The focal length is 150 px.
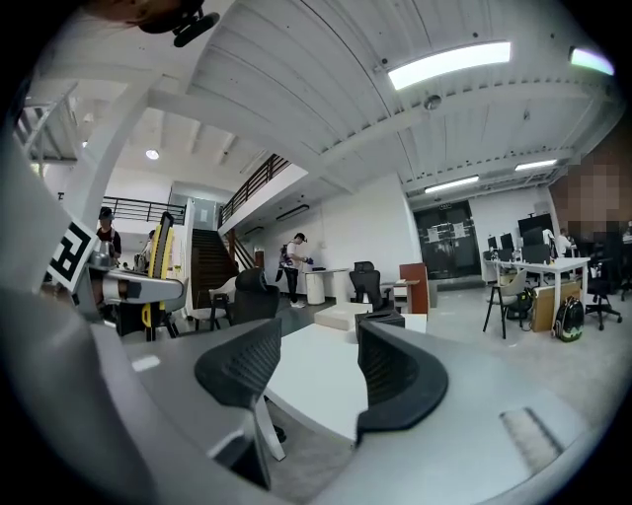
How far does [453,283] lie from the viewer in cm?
351.3

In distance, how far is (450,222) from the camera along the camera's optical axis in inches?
142.42

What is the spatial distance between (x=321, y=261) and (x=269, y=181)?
2279 millimetres

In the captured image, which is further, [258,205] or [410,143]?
[258,205]

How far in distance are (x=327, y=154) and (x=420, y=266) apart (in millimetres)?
2442

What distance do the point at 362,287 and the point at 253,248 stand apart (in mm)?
4583

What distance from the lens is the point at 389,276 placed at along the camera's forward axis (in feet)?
8.849

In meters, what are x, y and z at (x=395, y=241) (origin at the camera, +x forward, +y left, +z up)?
(2.681, -1.455, 0.136)

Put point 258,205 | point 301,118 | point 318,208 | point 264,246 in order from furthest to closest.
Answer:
point 264,246 → point 318,208 → point 258,205 → point 301,118

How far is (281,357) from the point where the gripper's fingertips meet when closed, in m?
0.528

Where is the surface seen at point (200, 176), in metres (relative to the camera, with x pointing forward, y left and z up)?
(4.076, 4.196, 2.545)

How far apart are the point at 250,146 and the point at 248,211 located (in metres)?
1.884

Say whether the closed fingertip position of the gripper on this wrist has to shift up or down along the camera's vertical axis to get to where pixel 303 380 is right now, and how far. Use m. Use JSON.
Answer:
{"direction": "down", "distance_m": 0.332}

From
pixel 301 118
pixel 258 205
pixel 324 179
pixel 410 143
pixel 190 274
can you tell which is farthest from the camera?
pixel 258 205

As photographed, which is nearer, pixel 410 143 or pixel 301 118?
pixel 301 118

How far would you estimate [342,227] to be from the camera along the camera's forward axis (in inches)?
133.36

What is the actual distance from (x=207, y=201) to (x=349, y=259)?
19.930 feet

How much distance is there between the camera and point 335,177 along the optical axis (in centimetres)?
255.6

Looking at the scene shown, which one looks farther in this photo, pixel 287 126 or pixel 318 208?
pixel 318 208

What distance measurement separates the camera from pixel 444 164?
226.8 cm

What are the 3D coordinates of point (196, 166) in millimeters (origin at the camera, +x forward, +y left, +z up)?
(3589, 4016, 2658)

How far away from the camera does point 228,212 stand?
17.001ft

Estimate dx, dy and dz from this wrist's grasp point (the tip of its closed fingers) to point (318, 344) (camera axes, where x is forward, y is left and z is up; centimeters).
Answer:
(46.9, 0.0, -36.7)

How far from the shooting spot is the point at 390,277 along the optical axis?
8.806 ft

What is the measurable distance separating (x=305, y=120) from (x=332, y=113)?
0.347 metres

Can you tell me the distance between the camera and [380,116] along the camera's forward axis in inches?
57.98

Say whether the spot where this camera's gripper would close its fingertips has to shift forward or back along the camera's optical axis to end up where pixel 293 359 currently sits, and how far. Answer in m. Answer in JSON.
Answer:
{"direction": "forward", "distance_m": 0.353}
